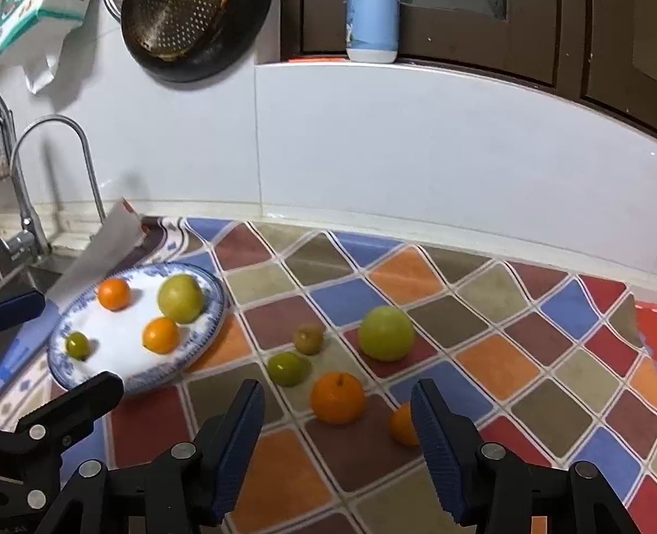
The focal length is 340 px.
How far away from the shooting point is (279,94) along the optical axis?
36.3 centimetres

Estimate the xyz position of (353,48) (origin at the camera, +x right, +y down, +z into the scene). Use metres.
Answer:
(0.027, -0.253, 0.329)

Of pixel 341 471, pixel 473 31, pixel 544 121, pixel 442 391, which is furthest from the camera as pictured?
pixel 473 31

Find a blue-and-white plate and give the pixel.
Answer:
[72, 378]

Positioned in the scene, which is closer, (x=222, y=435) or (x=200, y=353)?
(x=222, y=435)

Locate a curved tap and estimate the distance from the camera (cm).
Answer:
(89, 160), 36.0 cm

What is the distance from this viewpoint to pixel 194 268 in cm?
40.2

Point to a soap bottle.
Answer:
(372, 2)

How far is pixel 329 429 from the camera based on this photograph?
0.233 metres

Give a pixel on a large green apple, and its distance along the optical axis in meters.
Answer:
(386, 333), 0.277 meters

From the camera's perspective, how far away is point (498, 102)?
0.306 metres

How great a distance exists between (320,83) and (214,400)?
0.345 metres

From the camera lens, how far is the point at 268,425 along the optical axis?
9.23 inches

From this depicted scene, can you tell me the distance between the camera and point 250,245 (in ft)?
1.455

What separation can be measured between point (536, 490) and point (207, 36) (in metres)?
0.445

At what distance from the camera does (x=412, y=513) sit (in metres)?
0.173

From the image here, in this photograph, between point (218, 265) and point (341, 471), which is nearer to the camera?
point (341, 471)

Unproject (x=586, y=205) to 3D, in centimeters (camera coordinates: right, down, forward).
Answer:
(32.4, -8.5, 32.8)

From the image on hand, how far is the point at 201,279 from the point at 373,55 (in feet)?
1.079

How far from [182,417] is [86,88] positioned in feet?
1.787

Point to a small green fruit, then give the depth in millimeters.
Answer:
[77,344], 266 millimeters

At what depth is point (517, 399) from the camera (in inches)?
9.76
